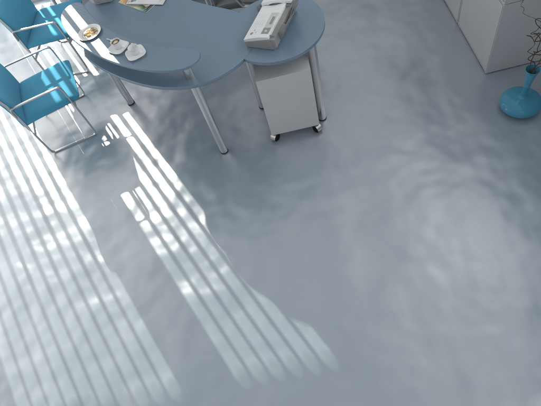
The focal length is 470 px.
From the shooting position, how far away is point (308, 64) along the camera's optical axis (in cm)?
292

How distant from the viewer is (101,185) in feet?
11.6

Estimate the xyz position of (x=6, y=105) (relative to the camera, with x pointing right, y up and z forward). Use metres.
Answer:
(-1.89, 0.69, 3.34)

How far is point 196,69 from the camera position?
2.87 metres

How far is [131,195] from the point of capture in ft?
11.3

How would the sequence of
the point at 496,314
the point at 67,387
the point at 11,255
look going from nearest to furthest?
the point at 496,314
the point at 67,387
the point at 11,255

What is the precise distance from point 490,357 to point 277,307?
1169 mm

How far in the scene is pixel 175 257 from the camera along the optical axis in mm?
3104

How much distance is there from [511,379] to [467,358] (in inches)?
8.7

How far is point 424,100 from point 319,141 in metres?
0.81

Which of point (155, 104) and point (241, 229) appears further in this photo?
point (155, 104)

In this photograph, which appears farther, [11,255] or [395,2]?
[395,2]

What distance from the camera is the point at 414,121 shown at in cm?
329

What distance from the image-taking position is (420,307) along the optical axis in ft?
8.65

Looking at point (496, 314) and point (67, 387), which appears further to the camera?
point (67, 387)

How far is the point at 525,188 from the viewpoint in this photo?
2872 mm

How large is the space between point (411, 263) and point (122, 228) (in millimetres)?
1965

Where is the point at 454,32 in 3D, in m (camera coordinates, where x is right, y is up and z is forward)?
(1.43, 1.33, 3.64)

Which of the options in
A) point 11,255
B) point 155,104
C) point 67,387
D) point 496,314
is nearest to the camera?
point 496,314

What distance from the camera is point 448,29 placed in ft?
12.1

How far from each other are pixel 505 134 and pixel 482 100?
33 centimetres

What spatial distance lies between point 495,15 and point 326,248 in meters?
1.86

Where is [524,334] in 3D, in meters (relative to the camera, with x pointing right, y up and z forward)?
(1.33, -0.69, 2.46)
